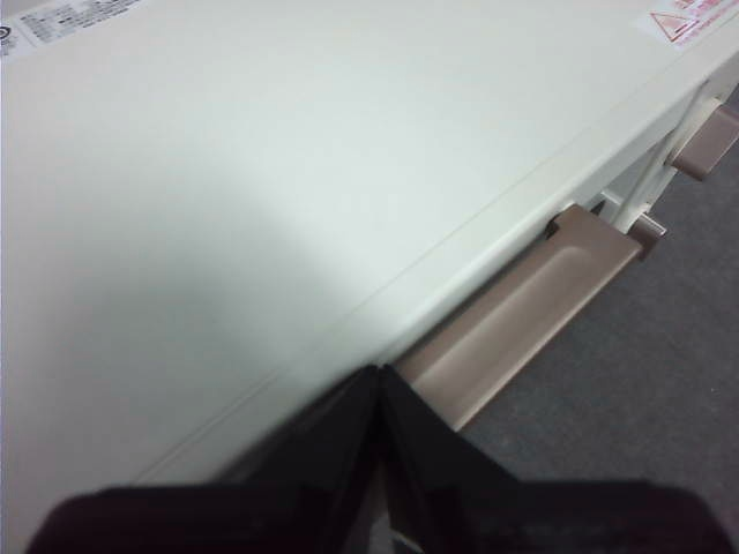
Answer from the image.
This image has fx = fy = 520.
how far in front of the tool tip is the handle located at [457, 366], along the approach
25 mm
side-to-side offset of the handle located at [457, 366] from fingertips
right: 21 mm
